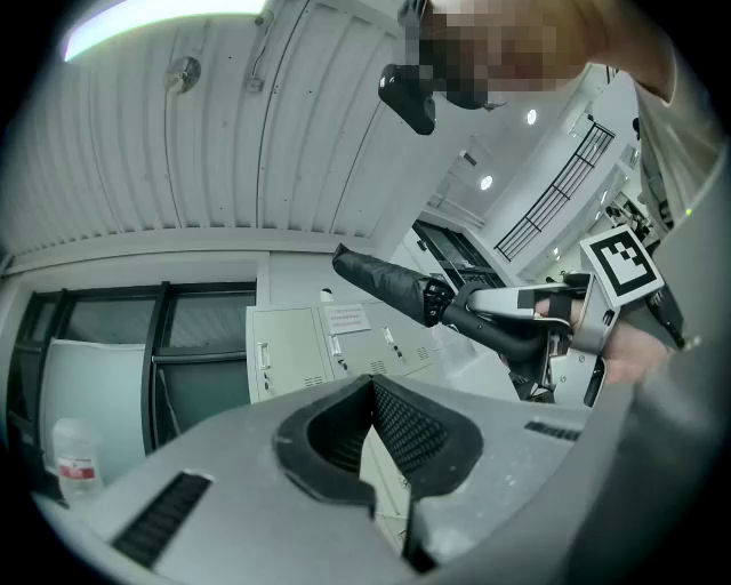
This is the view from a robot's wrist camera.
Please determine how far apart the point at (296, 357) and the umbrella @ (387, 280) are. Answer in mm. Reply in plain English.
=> Looks like 568 mm.
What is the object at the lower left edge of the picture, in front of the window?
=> It's a clear plastic bottle with a red and white label.
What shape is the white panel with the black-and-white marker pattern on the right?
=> The panel is roughly square.
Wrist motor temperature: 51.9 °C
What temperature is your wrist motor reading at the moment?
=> 51.9 °C
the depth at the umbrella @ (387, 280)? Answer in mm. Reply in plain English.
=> I'd estimate 250 mm.
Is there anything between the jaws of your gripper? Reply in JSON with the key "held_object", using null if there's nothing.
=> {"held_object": null}
